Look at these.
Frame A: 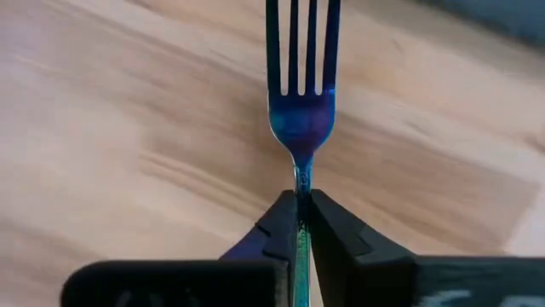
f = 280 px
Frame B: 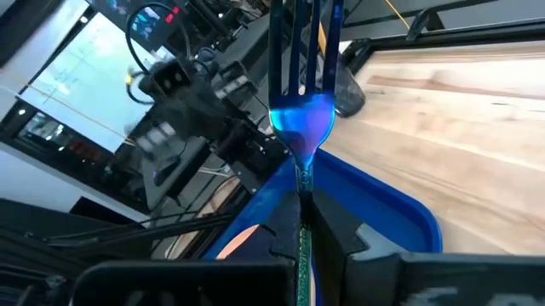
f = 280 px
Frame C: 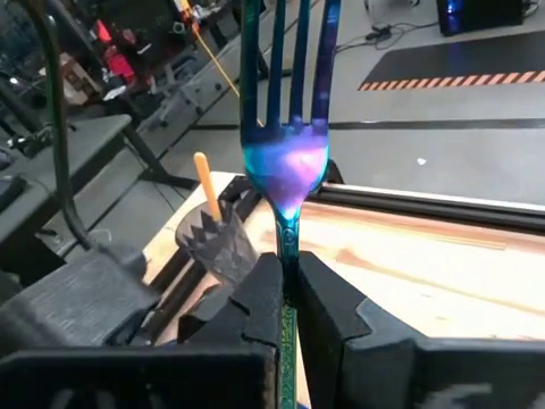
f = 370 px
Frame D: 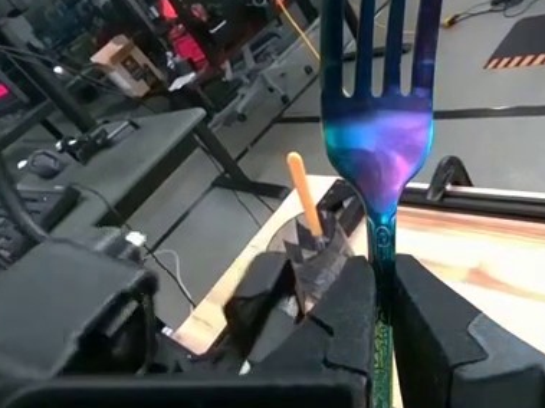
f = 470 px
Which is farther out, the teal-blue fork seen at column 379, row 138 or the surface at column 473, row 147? the surface at column 473, row 147
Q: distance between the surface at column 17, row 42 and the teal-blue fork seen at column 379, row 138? 138 cm
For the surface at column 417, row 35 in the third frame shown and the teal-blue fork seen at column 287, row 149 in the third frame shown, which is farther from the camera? the surface at column 417, row 35 in the third frame shown
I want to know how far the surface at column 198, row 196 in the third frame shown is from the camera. 77 cm
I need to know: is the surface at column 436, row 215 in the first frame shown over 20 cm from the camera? no
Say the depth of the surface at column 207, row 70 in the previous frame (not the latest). 423 cm
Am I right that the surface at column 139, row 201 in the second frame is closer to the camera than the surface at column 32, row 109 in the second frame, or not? no
